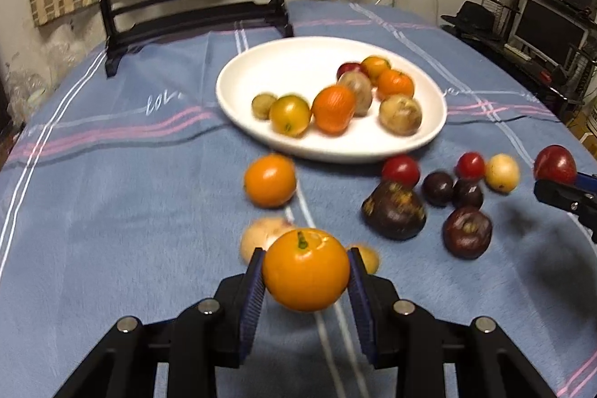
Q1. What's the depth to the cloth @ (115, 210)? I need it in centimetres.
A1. Roughly 19.5 cm from the viewpoint.

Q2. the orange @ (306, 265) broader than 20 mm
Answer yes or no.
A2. Yes.

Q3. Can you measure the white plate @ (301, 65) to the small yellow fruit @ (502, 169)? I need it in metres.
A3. Around 0.278 m.

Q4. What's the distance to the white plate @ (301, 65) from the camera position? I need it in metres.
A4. The white plate @ (301, 65) sits about 0.353 m away.

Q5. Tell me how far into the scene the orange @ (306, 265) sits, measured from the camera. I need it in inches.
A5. It's 3.7 in away.

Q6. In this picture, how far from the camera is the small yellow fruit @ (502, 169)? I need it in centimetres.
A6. Roughly 21.7 cm from the viewpoint.

